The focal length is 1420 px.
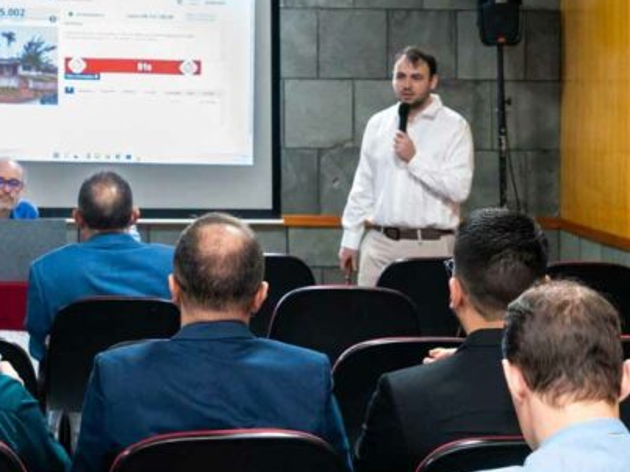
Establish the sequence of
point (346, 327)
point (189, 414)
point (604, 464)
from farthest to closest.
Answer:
point (346, 327) > point (189, 414) > point (604, 464)

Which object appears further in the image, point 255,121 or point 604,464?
point 255,121

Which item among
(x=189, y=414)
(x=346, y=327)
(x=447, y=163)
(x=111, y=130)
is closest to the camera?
(x=189, y=414)

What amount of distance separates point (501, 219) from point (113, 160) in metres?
5.46

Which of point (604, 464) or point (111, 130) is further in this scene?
point (111, 130)

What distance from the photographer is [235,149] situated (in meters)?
8.35

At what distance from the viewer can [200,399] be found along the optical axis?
2.72 meters

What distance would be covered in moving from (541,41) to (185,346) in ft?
20.5

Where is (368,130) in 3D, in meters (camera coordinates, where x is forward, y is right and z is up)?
(6.88, 0.26, 0.51)

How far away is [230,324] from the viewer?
2.84 metres

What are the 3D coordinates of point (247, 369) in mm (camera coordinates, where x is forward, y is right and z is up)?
(2748, -131, -260)

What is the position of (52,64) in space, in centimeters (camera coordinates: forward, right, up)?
(816, -153, 100)

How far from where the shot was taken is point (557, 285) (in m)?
2.05

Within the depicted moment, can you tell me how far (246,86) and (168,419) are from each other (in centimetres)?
576

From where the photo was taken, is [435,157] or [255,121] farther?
[255,121]

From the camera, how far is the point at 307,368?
2.78m

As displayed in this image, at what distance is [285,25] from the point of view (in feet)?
27.6

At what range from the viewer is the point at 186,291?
9.72 ft

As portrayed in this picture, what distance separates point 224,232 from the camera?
3.04m

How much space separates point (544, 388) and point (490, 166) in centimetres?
683

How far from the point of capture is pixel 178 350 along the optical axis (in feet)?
9.08

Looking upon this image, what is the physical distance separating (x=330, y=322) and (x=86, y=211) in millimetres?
897

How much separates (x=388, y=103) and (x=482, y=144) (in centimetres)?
62
